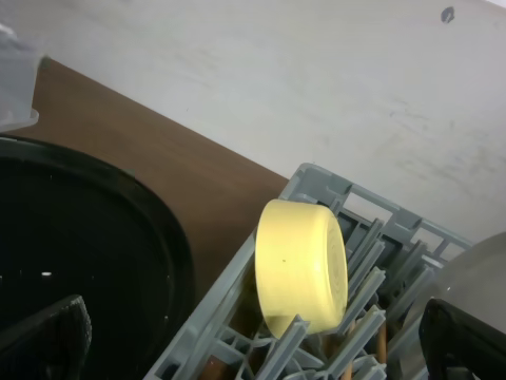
Q1. Does the end effector need a leftward or rightward shift to align with the yellow bowl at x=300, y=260?
A. right
B. left
A1. A.

Q2. Robot, how far forward along the approach axis is the yellow bowl from your fingertips?
A. 76 cm
B. 13 cm
C. 42 cm
D. 23 cm
A2. B.

